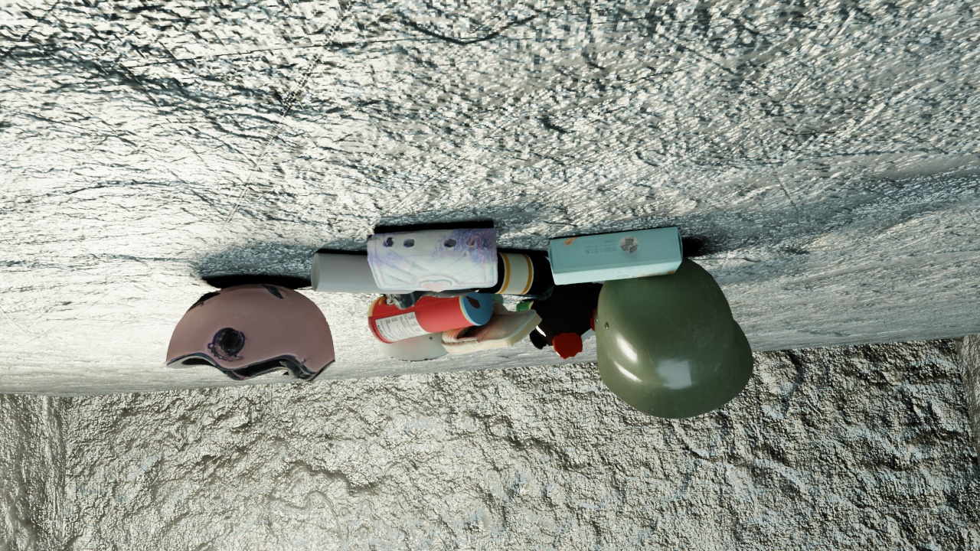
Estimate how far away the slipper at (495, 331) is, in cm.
120.6
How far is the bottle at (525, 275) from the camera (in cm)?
101.9
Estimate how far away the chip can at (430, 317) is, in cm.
120.3
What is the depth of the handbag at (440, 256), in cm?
88.6
